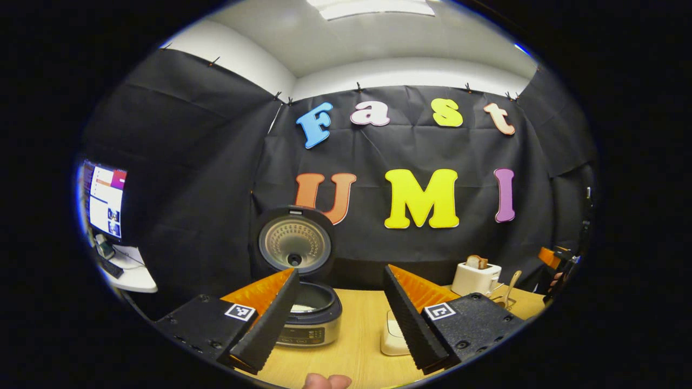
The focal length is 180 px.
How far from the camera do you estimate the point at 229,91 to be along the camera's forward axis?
642 mm

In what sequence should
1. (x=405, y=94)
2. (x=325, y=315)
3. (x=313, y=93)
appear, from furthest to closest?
(x=313, y=93)
(x=405, y=94)
(x=325, y=315)

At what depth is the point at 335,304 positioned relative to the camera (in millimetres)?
321

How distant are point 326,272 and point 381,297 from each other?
351 millimetres

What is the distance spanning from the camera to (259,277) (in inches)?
30.24

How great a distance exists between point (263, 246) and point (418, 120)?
0.93 metres

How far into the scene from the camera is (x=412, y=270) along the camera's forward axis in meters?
0.65

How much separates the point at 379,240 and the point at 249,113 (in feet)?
3.64

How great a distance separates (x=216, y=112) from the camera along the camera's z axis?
622 mm

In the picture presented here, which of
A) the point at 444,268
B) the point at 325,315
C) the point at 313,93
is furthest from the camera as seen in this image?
the point at 313,93

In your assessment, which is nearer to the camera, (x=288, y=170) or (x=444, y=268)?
(x=444, y=268)

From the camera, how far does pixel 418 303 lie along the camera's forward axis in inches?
3.02

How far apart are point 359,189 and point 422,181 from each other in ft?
0.96

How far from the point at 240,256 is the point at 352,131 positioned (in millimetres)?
984

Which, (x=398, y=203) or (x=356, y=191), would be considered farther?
(x=356, y=191)

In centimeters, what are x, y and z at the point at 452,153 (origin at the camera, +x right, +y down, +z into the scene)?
(50.5, -22.9, 67.2)

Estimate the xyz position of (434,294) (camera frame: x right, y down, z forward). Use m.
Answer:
(0.058, 0.072, 0.082)

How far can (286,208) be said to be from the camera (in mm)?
392

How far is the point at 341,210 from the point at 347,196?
8.0 centimetres

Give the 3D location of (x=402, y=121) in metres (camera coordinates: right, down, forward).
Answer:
(0.303, -0.445, 0.793)

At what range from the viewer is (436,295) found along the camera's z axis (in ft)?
0.27

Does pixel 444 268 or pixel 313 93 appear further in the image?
pixel 313 93

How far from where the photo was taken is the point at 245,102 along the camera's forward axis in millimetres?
778
